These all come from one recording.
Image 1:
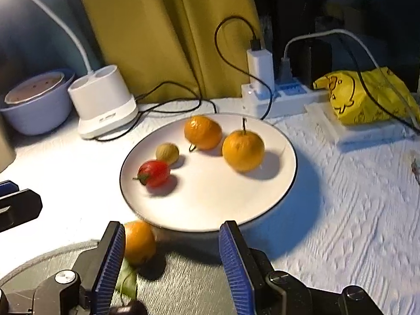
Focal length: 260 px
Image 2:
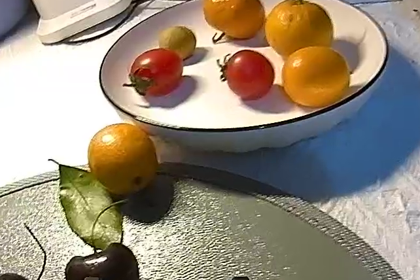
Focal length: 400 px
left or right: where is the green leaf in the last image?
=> left
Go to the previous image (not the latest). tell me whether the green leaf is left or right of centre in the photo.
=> left
